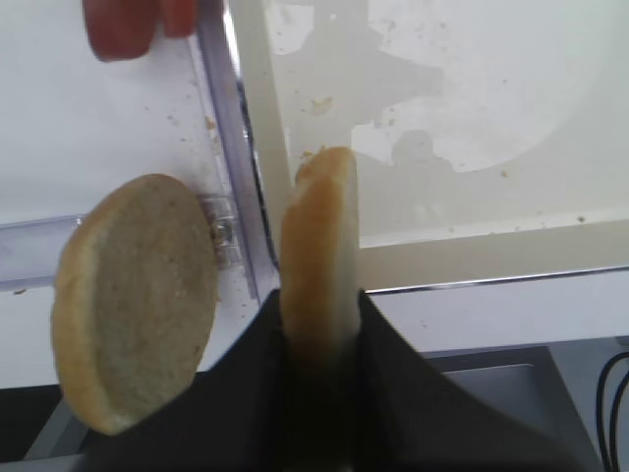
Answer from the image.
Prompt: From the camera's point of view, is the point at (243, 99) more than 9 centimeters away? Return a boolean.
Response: true

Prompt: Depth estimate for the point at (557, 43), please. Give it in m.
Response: about 0.185 meters

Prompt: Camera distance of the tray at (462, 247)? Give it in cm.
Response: about 22.3 centimeters

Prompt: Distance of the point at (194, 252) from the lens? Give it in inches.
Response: about 8.0 inches

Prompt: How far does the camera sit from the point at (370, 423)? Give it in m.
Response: about 0.074 meters

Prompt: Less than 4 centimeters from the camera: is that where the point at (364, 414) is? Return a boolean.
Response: false

